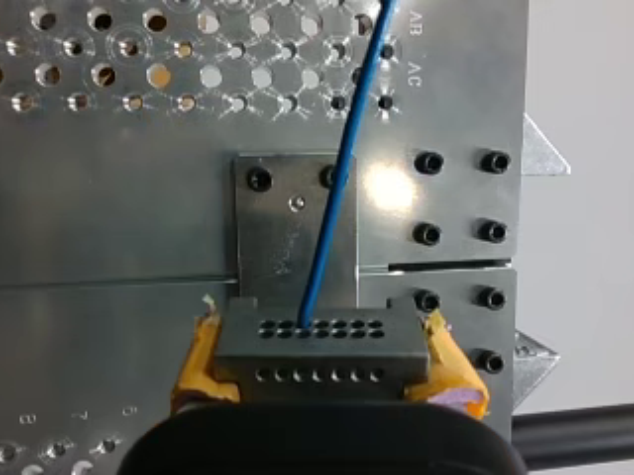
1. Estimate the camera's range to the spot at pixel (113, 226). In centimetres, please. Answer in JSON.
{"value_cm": 23.5}
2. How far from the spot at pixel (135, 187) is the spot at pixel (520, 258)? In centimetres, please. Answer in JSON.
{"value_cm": 19.2}
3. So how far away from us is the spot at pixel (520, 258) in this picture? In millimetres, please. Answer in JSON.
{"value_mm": 307}
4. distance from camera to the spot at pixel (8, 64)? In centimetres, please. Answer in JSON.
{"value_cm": 22.1}
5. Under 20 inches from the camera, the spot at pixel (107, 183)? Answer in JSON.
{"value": true}
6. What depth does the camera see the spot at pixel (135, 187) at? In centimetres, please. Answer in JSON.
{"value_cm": 23.5}
